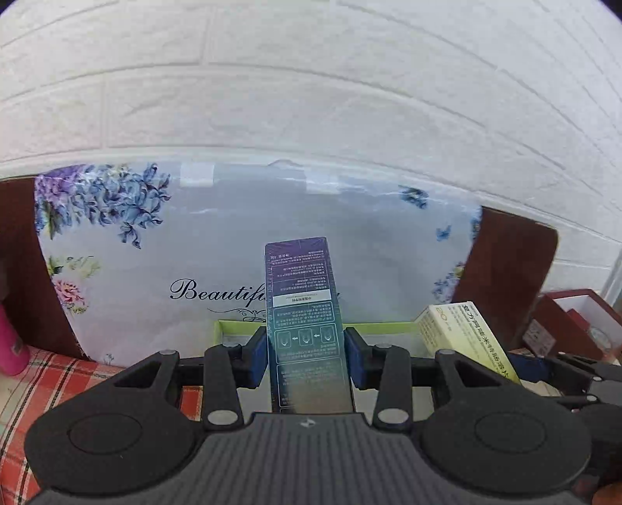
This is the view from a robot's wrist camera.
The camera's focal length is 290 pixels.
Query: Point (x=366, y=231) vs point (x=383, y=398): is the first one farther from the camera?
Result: yes
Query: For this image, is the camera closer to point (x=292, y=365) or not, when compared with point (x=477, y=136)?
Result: yes
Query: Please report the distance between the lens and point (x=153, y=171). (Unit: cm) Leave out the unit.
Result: 21.3
